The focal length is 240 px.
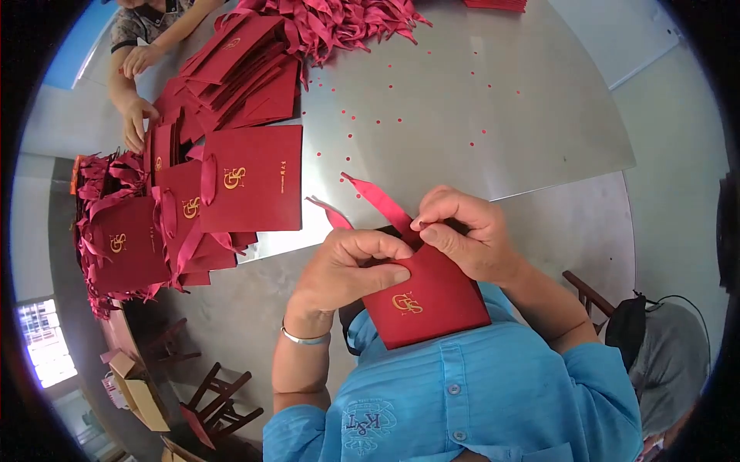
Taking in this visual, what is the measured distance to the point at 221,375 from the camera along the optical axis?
123.2 centimetres

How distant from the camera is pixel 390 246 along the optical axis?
0.671 feet

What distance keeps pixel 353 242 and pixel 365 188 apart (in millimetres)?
90

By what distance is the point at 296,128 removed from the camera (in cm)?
28.2

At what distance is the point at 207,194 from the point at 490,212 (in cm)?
31.6

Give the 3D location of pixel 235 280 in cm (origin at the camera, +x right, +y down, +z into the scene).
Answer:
(-79.4, 26.2, 115.4)

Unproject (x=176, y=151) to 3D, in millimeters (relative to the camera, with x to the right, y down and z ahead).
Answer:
(-340, -140, 279)

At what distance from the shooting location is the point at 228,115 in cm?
24.4

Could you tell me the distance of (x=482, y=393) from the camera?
6.54 inches

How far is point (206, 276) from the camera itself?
0.298 meters

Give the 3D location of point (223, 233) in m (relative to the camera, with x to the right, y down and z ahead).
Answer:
(-0.200, 0.000, 0.266)

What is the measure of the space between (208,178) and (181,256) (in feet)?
0.369

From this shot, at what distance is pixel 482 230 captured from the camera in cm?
19.2

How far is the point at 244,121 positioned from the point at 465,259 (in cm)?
30.9

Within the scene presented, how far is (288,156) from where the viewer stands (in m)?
0.277

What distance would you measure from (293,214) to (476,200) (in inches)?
8.21

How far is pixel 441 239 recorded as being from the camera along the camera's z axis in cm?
19.5
